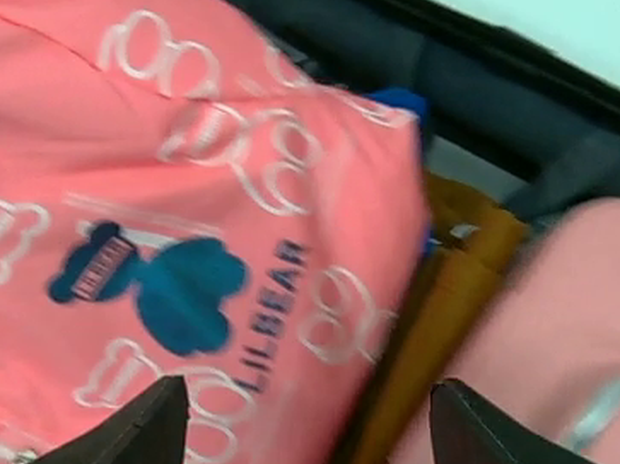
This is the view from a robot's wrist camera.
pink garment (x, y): (16, 99)
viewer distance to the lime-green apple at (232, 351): Not visible
